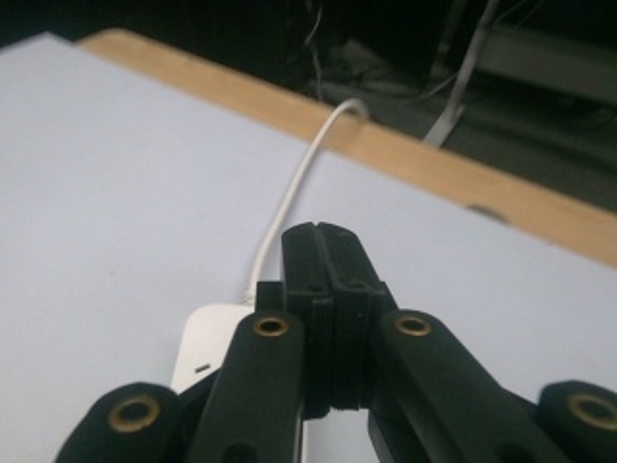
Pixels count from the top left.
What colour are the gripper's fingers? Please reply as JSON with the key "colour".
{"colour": "black"}
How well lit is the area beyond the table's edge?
Dim and dark
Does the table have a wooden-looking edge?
Yes, it does.
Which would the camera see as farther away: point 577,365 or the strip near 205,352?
Point 577,365 is further.
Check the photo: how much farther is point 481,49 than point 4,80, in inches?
Estimated 45.4 inches.
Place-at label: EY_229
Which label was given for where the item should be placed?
EY_229
